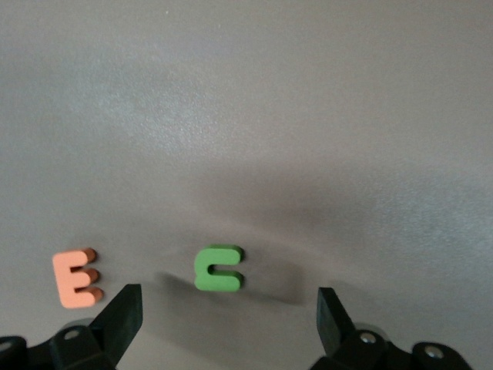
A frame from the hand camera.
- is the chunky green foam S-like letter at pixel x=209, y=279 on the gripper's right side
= no
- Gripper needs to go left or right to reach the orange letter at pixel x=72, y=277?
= left
